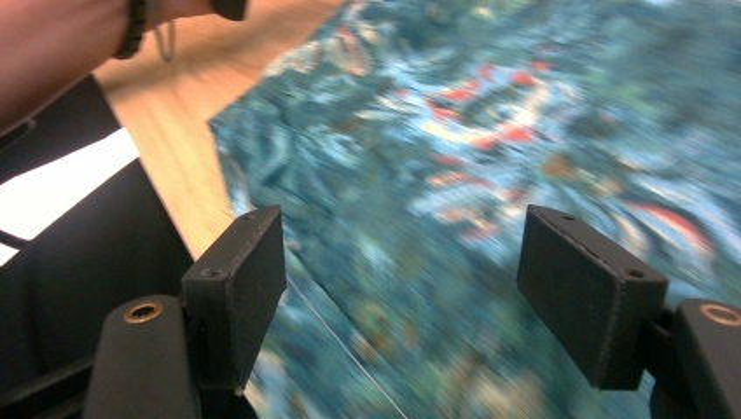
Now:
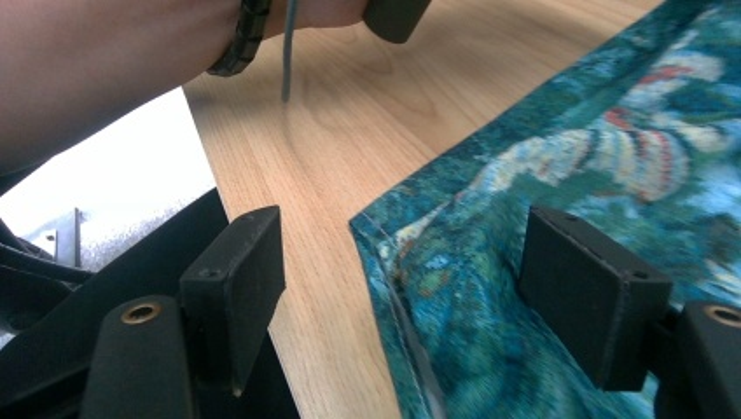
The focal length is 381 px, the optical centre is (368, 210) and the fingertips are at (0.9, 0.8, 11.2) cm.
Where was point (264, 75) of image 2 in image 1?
[156, 62]
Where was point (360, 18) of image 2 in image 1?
[211, 8]
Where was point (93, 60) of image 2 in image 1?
[31, 47]
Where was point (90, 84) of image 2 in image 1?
[29, 65]
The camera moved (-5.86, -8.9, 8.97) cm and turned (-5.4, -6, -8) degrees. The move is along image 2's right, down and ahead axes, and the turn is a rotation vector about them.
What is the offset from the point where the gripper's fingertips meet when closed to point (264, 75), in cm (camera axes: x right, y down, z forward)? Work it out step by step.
Match in image 1: (156, 62)
Lens distortion: small
Corrected for the turn = (156, 62) rotated by (5.4, 6, 8) degrees = (222, 2)
Disparity in y = 2 - 75 = -73 px
Pixels from centre = 2 - 210 = -208 px
Depth = (focal length * move down - pixels from centre * move ahead) / disparity = (381 * (-8.9) - (-208) * 8.97) / (-73) = (-3390.9 - (-1865.76)) / (-73) = -1525.14 / (-73) = 20.9 cm
Right of the camera = (x - centre x) * depth / focal length = (264 - 368) * 20.9 / 381 = -5.7 cm
Down from the camera = (y - centre y) * depth / focal length = (75 - 210) * 20.9 / 381 = -7.4 cm
Offset = (right, down, depth) - fingertips = (-5.7, -7.4, 20.9) - (0.9, 0.8, 11.2) = (-6.6, -8.2, 9.7) cm
Between the fingers? no
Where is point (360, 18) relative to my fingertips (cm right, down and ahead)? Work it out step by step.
Match in image 1: (211, 8)
Lens distortion: small
Corrected for the turn = (211, 8) rotated by (5.4, 6, 8) degrees = (281, -51)
Disparity in x = 281 - 360 = -79 px
Pixels from centre = 281 - 368 = -87 px
Depth = (focal length * move right - pixels from centre * move ahead) / disparity = (381 * (-5.86) - (-87) * 8.97) / (-79) = (-2232.66 - (-780.39)) / (-79) = -1452.27 / (-79) = 18.4 cm
Right of the camera = (x - centre x) * depth / focal length = (360 - 368) * 18.4 / 381 = -0.4 cm
Down from the camera = (y - centre y) * depth / focal length = (18 - 210) * 18.4 / 381 = -9.3 cm
Offset = (right, down, depth) - fingertips = (-0.4, -9.3, 18.4) - (0.9, 0.8, 11.2) = (-1.3, -10.1, 7.2) cm
Between the fingers? no
